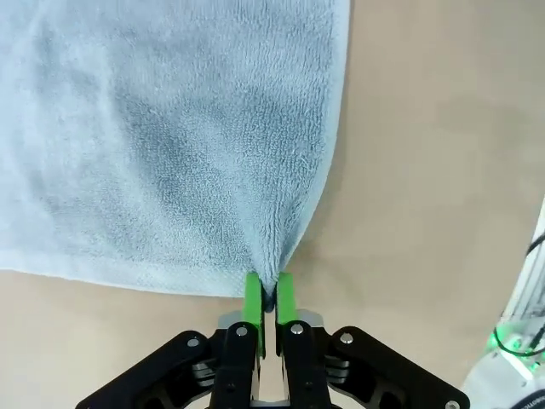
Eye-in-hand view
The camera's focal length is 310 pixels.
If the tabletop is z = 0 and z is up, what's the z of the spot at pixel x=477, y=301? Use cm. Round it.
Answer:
0 centimetres
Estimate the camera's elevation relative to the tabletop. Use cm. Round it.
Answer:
15 centimetres
